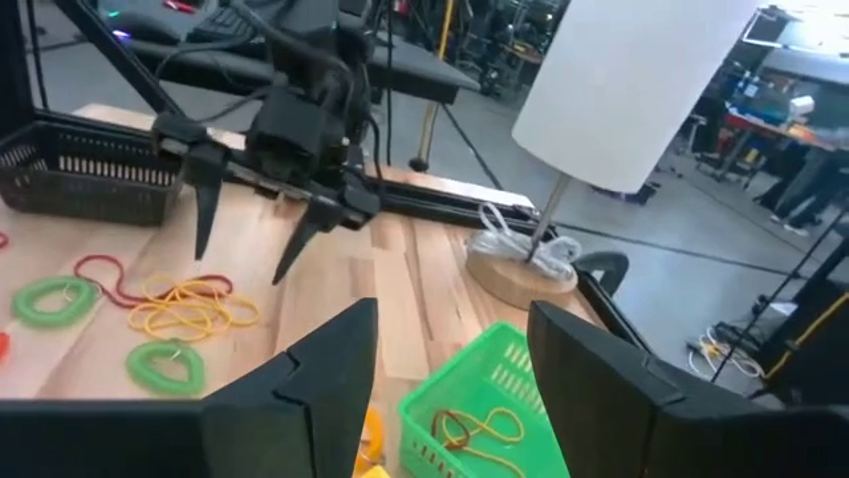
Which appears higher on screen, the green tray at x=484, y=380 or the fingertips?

In the photo, the fingertips appear higher than the green tray at x=484, y=380.

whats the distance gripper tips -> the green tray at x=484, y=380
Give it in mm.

301 mm, roughly.

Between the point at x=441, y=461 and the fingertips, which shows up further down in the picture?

The point at x=441, y=461 is further down in the picture.

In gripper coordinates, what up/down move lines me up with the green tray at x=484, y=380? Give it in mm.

The gripper should go 197 mm down.

